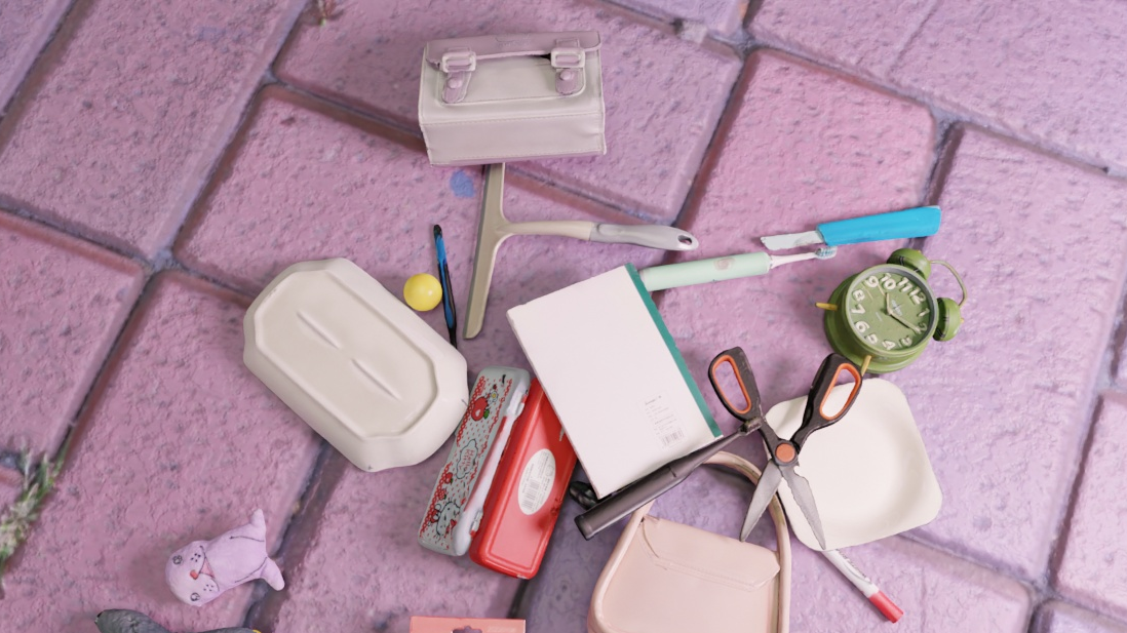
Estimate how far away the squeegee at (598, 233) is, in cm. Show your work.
Opposite edges: (463, 335), (697, 241)
Actual span across the line of sight ≈ 27.2 cm
Span in the image = √((697 − 463)² + (335 − 241)²) = 252 px
Focal length ≈ 940 px
Distance from the camera = focal length × actual span ÷ span in the image = 940 × 27.2 ÷ 252 = 101.5 cm
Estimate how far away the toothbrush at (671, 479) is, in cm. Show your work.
Opposite edges: (578, 529), (754, 422)
Actual span across the line of sight ≈ 20.2 cm
Span in the image = √((754 − 578)² + (529 − 422)²) = 206 px
Distance from the camera = focal length × actual span ÷ span in the image = 940 × 20.2 ÷ 206 = 92.2 cm
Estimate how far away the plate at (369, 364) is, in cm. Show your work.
Opposite edges: (266, 286), (445, 442)
Actual span across the line of sight ≈ 24.8 cm
Span in the image = √((445 − 266)² + (442 − 286)²) = 237 px
Distance from the camera = focal length × actual span ÷ span in the image = 940 × 24.8 ÷ 237 = 98.4 cm
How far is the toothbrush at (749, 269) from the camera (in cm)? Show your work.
Opposite edges: (641, 280), (836, 251)
Actual span across the line of sight ≈ 21.7 cm
Span in the image = √((836 − 641)² + (280 − 251)²) = 197 px
Distance from the camera = focal length × actual span ÷ span in the image = 940 × 21.7 ÷ 197 = 103.5 cm
